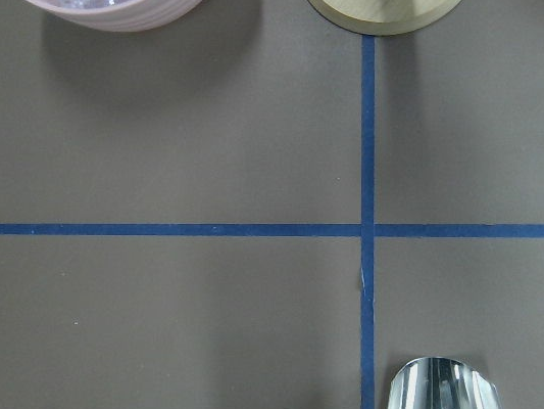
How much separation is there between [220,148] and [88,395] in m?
0.231

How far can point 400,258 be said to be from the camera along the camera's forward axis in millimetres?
358

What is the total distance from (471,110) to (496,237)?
98 mm

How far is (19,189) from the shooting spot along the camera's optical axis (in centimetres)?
42.1

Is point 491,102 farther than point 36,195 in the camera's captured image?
No

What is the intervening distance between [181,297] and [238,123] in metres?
0.150

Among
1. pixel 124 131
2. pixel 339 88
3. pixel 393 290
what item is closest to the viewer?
pixel 393 290

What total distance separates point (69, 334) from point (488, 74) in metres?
0.398

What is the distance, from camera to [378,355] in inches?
13.88

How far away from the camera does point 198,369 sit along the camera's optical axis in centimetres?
37.4

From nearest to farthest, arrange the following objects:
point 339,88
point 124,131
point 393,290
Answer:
point 393,290
point 339,88
point 124,131

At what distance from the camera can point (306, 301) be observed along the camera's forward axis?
1.202 feet

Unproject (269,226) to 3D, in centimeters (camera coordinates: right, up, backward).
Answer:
(-0.2, -1.8, -37.8)

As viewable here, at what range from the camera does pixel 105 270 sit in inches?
15.67

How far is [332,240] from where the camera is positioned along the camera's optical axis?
36.9cm

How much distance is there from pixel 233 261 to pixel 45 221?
6.78 inches

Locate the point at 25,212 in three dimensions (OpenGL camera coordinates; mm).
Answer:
(-217, -7, -417)

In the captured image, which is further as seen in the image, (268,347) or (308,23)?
(308,23)

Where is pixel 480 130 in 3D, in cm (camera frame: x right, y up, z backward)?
(15.9, 5.6, -36.0)

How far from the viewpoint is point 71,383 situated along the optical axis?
15.40 inches

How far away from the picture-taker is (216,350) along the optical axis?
1.226 feet

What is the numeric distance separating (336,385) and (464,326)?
4.15 inches

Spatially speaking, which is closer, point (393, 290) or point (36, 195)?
point (393, 290)
